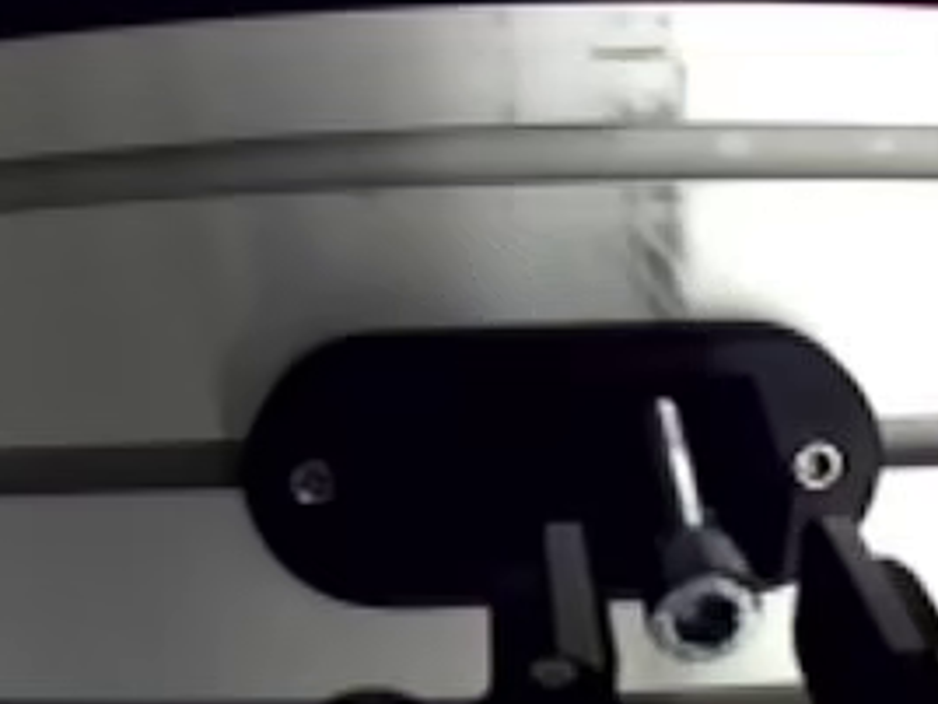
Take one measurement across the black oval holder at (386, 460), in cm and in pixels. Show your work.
Real size ≈ 10.4 cm
Edge pixels: (242, 476), (879, 450)
Size in pixels = sqrt((879 - 242)^2 + (476 - 450)^2) = 638 px
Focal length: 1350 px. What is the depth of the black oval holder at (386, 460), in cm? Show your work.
Distance from the camera = focal length * real size / size in pixels = 1350 * 10.4 / 638 = 22.0 cm
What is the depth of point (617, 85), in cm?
20.5
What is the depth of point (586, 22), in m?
0.202
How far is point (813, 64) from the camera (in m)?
0.204
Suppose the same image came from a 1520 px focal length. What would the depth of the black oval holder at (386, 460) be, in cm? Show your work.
Distance from the camera = focal length * real size / size in pixels = 1520 * 10.4 / 638 = 24.8 cm
